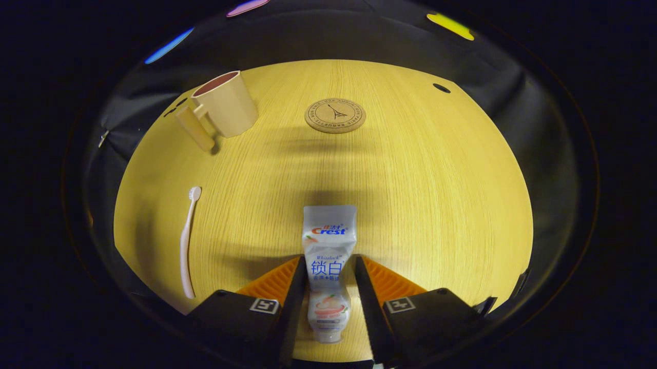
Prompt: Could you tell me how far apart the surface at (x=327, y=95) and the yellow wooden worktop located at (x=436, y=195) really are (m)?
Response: 0.242

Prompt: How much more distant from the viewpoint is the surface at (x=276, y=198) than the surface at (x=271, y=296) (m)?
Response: 0.091

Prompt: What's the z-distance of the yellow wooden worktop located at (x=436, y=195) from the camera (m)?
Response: 0.161

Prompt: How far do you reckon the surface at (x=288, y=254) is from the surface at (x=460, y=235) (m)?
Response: 0.192

